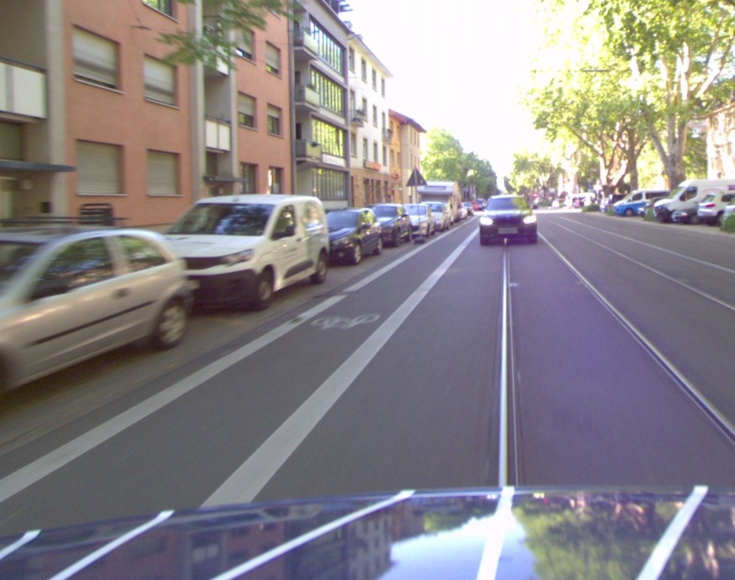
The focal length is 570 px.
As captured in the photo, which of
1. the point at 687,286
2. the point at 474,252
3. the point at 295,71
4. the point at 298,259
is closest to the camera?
the point at 687,286

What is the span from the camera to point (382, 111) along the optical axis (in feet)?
163

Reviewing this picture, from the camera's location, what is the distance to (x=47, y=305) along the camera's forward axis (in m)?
5.40

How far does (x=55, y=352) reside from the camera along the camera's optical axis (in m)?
5.74

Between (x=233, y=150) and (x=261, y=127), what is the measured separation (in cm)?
338

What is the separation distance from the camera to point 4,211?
14736mm

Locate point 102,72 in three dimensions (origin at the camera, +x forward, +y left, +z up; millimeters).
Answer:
(16947, 6865, 6014)

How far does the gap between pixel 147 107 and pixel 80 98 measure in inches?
108

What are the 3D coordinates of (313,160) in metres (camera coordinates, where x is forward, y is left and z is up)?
(30.49, 2.54, 6.78)

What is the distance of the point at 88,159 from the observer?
1668 cm

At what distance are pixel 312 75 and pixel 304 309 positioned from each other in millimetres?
24687

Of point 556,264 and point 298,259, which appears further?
point 556,264

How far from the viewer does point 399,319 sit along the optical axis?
8.63m

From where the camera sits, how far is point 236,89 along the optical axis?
23539 mm

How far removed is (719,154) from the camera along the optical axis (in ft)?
168

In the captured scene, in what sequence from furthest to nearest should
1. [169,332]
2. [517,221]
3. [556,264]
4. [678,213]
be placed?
[678,213] → [517,221] → [556,264] → [169,332]

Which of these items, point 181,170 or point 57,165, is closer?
point 57,165

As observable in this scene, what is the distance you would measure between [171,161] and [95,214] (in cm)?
397

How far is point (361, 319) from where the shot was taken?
8.93 m

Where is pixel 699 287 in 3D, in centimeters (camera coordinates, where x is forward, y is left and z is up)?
(906, -583, -2)

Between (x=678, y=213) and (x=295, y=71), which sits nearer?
(x=678, y=213)

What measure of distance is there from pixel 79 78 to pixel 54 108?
1.74 metres

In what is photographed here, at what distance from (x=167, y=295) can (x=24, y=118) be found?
9340 millimetres
